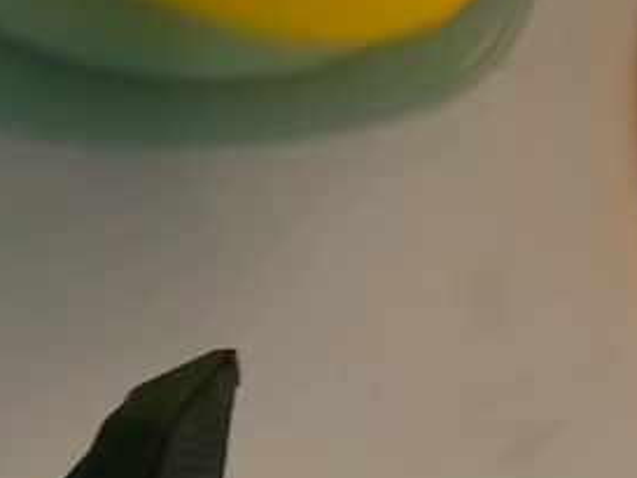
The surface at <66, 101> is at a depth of 24.1 centimetres.
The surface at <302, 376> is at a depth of 26.2 centimetres.
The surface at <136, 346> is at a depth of 24.8 centimetres.
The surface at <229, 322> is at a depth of 25.5 centimetres.
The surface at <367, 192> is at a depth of 26.9 centimetres.
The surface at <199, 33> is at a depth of 25.1 centimetres.
